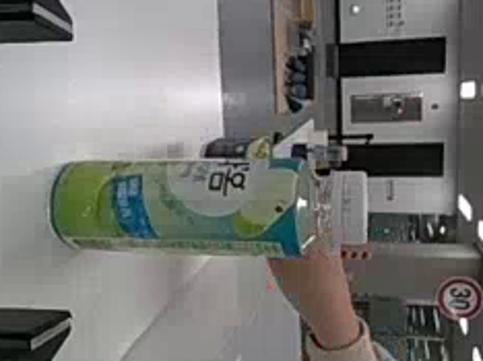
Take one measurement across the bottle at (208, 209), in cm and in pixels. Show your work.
Physical size ~ 5.5 cm
Opposite edges: (208, 161), (208, 254)
Apparent size = 254 - 161 = 93 px
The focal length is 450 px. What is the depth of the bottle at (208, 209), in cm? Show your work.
Depth = focal length * physical size / apparent size = 450 * 5.5 / 93 = 26.6 cm
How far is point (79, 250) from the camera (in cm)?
30.5
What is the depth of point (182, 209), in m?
0.254
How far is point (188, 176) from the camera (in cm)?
25.7
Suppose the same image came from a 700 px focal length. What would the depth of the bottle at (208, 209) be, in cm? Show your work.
Depth = focal length * physical size / apparent size = 700 * 5.5 / 93 = 41.4 cm
